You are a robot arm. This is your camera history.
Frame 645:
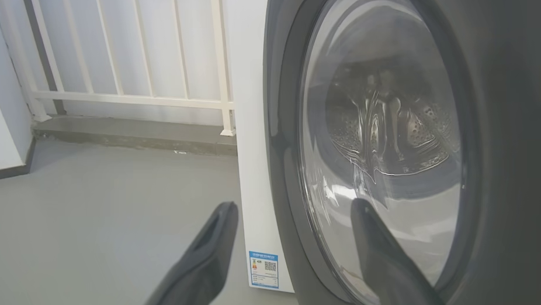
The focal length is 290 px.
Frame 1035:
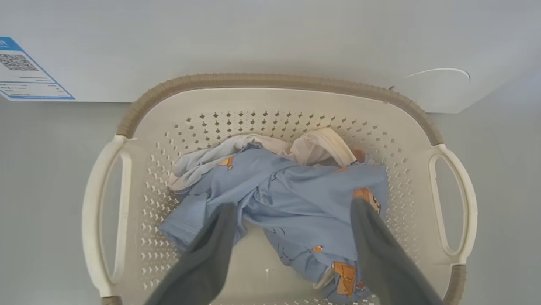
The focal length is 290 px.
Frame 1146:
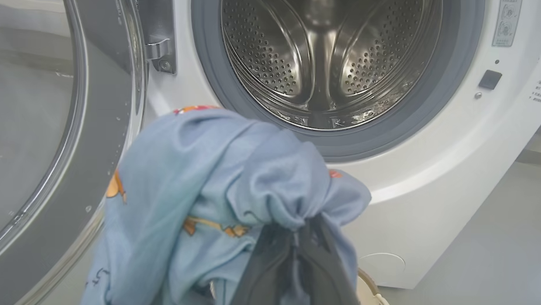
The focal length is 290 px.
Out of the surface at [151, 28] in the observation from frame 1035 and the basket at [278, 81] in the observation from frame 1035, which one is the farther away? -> The basket at [278, 81] in the observation from frame 1035 lies farther out.
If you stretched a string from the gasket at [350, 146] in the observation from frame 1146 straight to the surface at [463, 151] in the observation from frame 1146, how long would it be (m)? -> Around 0.16 meters, point to point.
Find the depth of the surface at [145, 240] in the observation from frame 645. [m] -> It's about 0.85 meters away.
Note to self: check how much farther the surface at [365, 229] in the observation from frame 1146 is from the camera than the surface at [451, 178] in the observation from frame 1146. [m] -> 0.07 meters farther.
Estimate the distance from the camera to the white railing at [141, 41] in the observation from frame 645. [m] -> I'd say 1.24 meters.
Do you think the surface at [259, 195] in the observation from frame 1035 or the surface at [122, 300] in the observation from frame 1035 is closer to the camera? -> The surface at [122, 300] in the observation from frame 1035, it seems.
